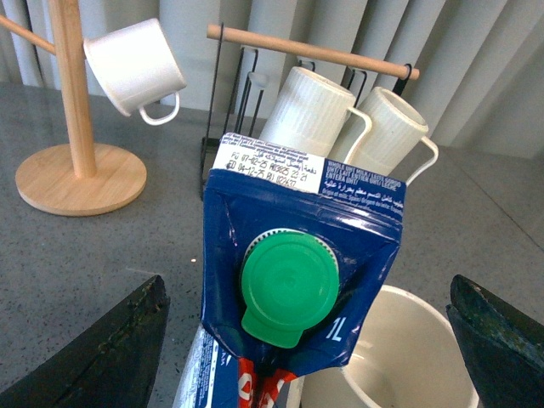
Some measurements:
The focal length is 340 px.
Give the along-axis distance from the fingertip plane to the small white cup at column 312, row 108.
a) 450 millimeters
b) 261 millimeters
b
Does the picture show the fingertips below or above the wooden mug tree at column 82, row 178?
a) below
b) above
a
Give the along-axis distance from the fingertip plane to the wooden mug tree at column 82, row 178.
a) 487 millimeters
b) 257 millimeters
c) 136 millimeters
b
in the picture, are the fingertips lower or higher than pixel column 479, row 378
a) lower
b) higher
b
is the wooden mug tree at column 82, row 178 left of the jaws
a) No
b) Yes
b
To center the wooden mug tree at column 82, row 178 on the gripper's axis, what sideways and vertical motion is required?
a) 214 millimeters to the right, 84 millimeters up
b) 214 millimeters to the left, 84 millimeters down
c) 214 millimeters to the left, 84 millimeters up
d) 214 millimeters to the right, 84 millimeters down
b
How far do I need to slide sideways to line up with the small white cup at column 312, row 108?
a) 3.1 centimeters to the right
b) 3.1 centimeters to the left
a
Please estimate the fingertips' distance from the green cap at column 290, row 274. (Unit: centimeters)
0.4 centimeters.
